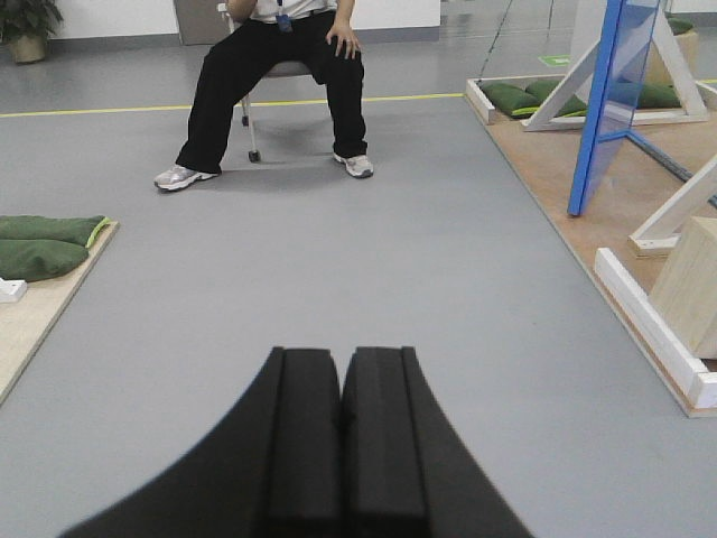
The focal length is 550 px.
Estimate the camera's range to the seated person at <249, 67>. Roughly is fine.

roughly 2.2 m

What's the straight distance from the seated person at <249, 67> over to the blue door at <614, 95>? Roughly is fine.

roughly 1.3 m

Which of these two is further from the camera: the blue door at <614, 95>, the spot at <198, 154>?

the spot at <198, 154>

